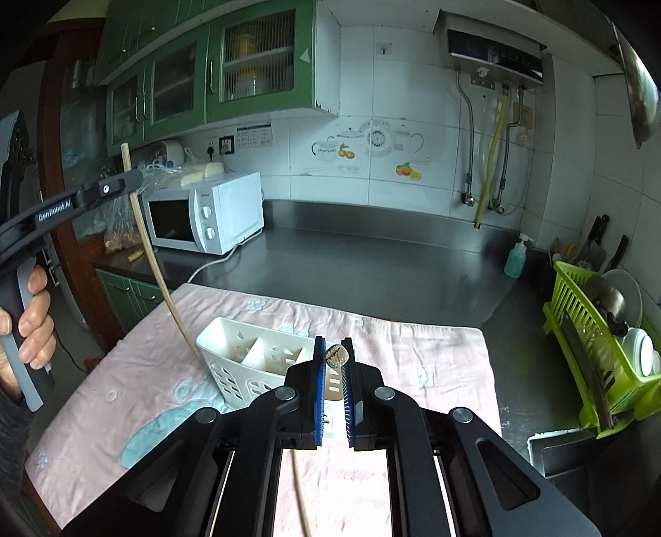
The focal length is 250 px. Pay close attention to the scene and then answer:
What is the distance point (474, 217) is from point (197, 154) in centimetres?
128.1

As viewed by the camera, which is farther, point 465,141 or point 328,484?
point 465,141

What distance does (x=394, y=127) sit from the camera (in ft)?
2.584

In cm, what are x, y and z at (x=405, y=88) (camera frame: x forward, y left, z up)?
(69.2, -27.3, 69.5)

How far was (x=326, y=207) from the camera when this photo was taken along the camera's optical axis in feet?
3.280

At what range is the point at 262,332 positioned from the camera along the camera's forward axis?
31.0 cm

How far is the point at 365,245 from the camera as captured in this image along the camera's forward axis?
0.925 metres

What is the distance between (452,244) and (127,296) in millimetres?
1392

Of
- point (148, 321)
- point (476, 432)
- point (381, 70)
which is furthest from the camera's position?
point (381, 70)

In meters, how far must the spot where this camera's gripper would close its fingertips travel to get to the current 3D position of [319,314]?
0.429

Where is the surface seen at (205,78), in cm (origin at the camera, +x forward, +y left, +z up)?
(54.0, 39.3, 64.2)

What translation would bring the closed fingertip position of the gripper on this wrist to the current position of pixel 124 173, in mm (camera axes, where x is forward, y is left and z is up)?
(14, 168, 124)

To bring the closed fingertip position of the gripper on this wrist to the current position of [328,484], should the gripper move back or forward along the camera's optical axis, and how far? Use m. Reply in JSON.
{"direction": "forward", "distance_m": 0.121}

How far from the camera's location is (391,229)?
3.188 ft

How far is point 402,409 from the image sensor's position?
2.73 inches

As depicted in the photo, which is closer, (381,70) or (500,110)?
(500,110)

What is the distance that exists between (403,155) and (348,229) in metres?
0.370

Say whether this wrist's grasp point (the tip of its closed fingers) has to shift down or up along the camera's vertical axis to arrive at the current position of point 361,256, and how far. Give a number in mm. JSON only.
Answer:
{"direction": "up", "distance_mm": 118}

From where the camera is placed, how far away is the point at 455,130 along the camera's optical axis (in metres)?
0.723

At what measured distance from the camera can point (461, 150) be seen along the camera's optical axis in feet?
2.474

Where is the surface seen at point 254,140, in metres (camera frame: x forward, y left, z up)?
(0.930, 0.318, 0.597)

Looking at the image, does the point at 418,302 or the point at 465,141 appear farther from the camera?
the point at 465,141

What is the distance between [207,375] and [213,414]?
399 mm

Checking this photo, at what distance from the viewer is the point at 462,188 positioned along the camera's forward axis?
2.712ft

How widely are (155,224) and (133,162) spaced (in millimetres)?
494

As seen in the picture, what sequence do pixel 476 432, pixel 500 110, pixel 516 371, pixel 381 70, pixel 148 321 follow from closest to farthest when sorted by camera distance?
1. pixel 476 432
2. pixel 516 371
3. pixel 148 321
4. pixel 500 110
5. pixel 381 70

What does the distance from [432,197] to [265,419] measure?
986 mm
